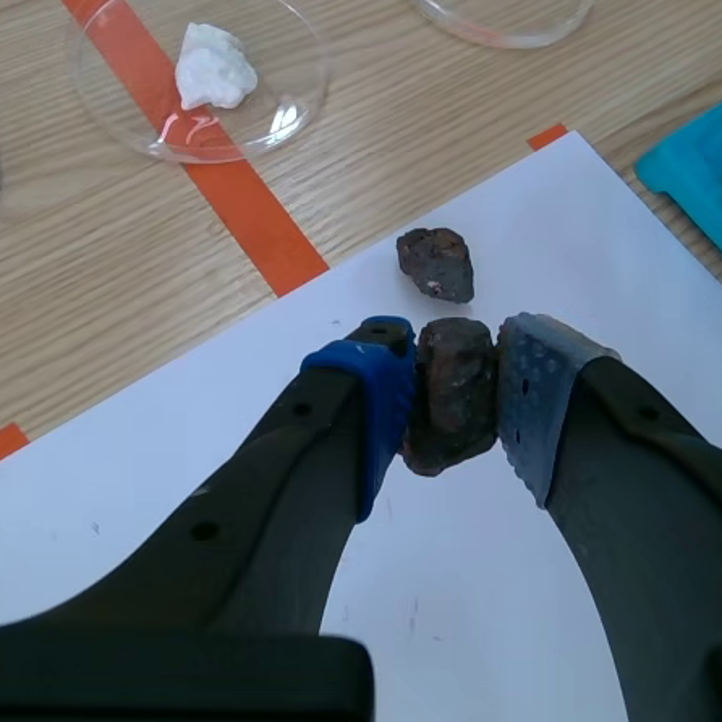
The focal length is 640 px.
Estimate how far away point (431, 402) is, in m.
0.147
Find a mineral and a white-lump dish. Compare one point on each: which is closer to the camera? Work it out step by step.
Mineral: at (454, 418), depth ≈ 14.6 cm
White-lump dish: at (266, 107), depth ≈ 23.2 cm
Compare the depths: 14.6 < 23.2
Closer to the camera: mineral
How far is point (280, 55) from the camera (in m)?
0.243
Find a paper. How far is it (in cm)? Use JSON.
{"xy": [88, 512], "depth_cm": 16.9}
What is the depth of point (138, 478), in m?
0.175
